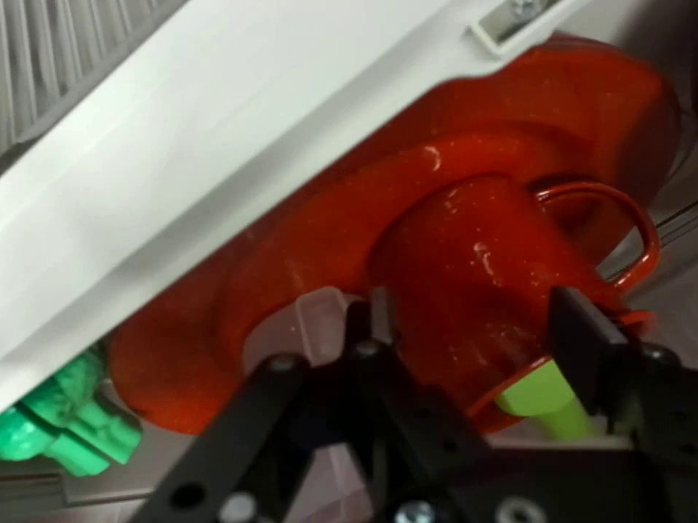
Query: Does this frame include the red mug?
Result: Yes.
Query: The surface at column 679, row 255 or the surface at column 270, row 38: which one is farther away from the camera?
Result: The surface at column 679, row 255.
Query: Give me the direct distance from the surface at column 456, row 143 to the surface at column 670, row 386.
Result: Approx. 109 millimeters.
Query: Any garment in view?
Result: No.
